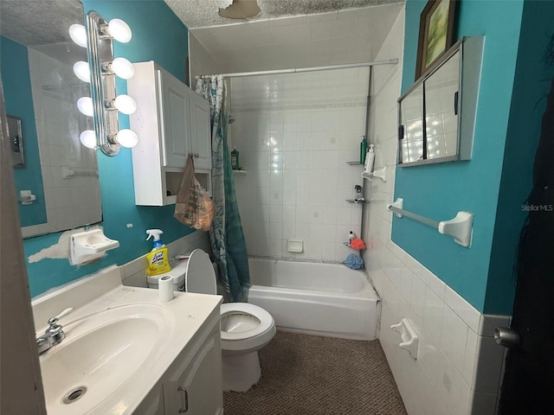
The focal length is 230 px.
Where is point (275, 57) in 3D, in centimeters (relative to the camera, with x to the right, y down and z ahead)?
(-1, -144, 224)

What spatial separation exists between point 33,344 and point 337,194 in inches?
94.2

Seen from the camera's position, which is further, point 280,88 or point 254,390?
point 280,88

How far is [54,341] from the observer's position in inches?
29.8

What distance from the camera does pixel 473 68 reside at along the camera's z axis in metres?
0.79

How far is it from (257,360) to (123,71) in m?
1.80

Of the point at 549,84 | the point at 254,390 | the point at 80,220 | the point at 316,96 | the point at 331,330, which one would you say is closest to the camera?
the point at 549,84

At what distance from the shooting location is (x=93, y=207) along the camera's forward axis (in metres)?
1.06

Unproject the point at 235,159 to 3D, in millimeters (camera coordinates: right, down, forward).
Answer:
(-454, -520, 2525)

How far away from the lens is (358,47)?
6.86 feet

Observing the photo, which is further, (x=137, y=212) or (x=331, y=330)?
(x=331, y=330)

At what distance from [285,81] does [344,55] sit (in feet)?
2.01

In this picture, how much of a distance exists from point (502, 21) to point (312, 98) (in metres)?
1.82

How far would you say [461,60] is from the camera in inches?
32.4

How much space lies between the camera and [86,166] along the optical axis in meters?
1.03

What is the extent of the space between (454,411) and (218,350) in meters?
0.96

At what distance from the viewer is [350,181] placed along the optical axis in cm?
243

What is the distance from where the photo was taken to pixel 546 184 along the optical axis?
2.06ft

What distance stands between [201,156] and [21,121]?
94cm

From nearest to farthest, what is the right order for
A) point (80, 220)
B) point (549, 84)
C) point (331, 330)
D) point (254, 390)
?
point (549, 84), point (80, 220), point (254, 390), point (331, 330)

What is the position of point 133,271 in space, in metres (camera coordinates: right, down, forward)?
(-0.79, 0.35, 1.28)

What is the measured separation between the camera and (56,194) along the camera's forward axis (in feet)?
2.98

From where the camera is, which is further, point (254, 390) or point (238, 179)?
point (238, 179)
